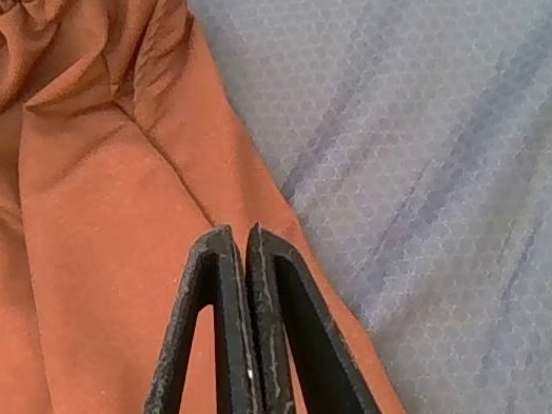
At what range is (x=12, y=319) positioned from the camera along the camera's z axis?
30.8 centimetres

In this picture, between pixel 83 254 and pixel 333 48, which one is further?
pixel 333 48

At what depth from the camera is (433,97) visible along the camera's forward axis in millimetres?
340

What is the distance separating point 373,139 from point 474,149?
1.79 inches

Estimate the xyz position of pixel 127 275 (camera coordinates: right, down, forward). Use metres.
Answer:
(-0.066, 0.030, 0.294)

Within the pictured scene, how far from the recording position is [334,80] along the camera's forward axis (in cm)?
35.2

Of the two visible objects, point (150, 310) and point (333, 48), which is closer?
point (150, 310)

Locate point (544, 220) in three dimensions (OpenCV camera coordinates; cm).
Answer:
(11.4, 0.7, 31.0)

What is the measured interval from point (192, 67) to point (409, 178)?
0.12 meters

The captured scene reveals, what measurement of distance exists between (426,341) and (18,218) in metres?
0.20

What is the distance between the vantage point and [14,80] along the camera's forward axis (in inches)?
12.90

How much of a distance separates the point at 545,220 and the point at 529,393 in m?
0.07

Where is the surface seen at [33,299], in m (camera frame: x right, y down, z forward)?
(-0.117, 0.044, 0.310)

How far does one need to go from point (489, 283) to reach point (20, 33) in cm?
24.1

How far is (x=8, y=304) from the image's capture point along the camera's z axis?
310 millimetres

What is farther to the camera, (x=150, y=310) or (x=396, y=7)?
(x=396, y=7)

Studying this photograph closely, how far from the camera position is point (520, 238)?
308mm

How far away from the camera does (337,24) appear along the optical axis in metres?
0.36

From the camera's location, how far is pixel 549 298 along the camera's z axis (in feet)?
0.98

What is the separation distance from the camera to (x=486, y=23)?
350 mm

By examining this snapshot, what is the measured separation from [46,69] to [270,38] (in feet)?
0.38
